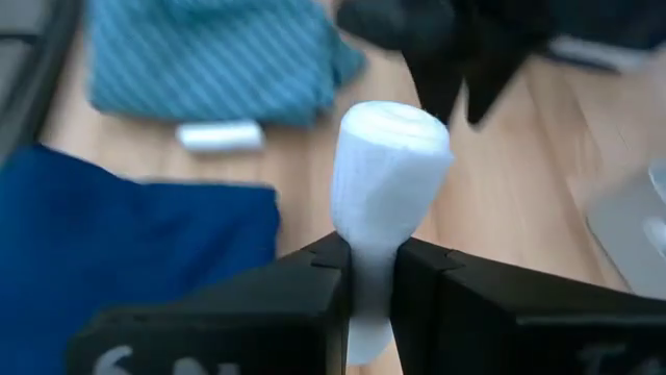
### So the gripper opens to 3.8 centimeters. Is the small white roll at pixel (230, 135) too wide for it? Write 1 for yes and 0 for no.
0

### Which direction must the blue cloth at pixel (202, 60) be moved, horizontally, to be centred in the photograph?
Right

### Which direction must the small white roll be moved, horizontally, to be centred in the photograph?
Right

